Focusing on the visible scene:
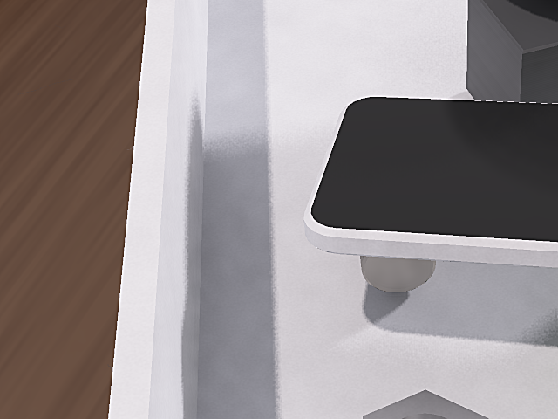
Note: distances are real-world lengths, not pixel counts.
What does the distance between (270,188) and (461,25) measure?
0.382 feet

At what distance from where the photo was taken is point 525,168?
0.354 m

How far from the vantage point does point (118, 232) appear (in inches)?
16.83

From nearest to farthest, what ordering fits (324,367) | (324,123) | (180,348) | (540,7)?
(180,348) < (324,367) < (540,7) < (324,123)

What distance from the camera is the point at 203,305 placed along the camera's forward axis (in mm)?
394

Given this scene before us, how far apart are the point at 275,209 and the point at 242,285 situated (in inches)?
1.44

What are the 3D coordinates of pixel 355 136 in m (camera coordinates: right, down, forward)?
(0.022, -0.021, 0.376)

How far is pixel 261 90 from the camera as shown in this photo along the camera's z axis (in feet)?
1.564

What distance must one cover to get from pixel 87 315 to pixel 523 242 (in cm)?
14.2

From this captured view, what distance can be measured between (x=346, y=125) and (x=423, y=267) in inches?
1.88

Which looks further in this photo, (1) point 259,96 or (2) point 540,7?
(1) point 259,96

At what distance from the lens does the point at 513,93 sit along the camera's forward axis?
42.2 cm

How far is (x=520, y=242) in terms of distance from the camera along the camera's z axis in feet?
1.075

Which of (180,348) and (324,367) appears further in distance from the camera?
(324,367)

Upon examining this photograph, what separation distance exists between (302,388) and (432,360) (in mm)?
38

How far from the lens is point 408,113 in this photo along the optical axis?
0.384m

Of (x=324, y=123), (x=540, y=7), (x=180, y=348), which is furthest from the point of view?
(x=324, y=123)

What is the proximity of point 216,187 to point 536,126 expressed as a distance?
116 mm

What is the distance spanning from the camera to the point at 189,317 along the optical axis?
0.363 m

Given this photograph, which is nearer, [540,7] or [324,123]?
[540,7]

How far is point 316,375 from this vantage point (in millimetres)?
369

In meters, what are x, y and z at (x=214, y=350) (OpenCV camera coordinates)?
(-0.019, 0.041, 0.380)

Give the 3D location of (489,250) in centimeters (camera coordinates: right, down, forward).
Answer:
(5.3, 1.1, 33.0)
